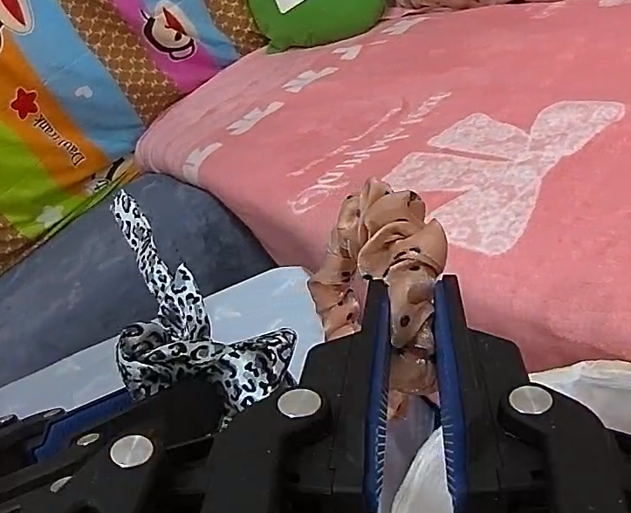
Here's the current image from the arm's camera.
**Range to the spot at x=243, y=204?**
82 centimeters.

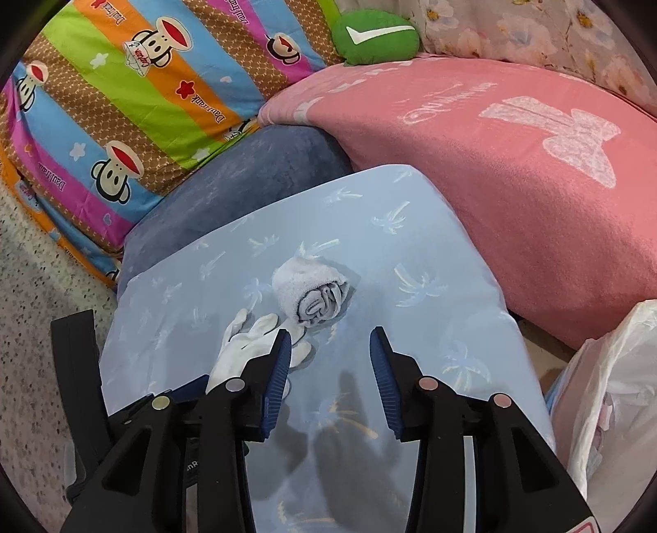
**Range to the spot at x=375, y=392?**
17 centimeters.

